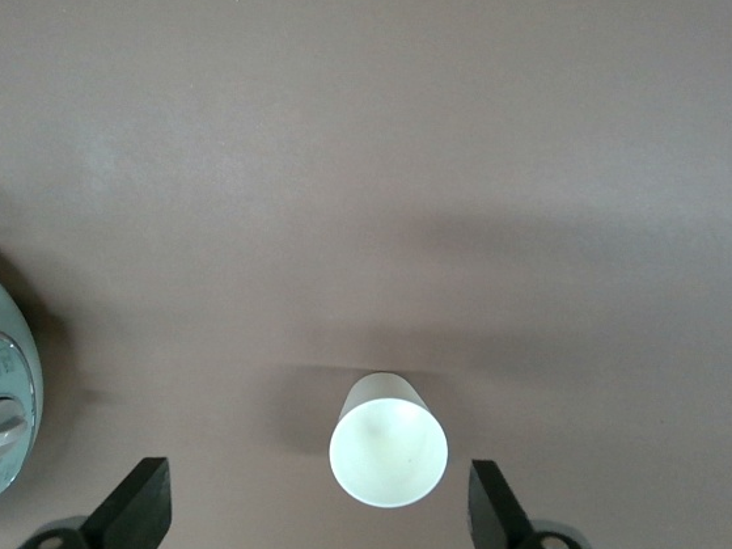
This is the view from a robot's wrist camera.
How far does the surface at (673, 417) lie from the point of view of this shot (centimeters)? 41.6 centimeters
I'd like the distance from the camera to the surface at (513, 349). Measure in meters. 0.403 meters
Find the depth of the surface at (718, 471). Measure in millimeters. 424 millimeters
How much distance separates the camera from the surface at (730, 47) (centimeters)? 37.5 centimeters
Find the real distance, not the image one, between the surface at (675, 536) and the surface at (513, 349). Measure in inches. 8.8 inches
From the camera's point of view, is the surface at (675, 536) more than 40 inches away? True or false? false
